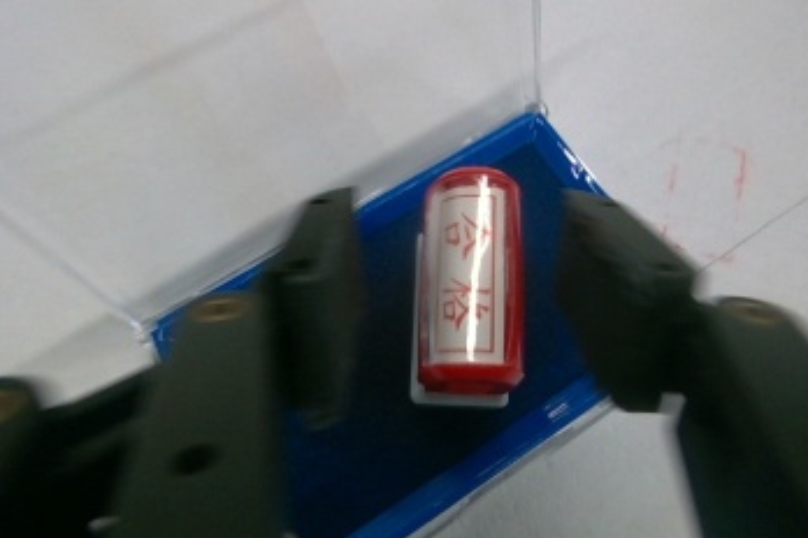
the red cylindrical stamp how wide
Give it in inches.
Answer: 0.8 inches
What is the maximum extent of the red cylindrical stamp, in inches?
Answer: 1.9 inches
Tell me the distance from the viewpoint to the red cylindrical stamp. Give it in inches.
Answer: 4.1 inches
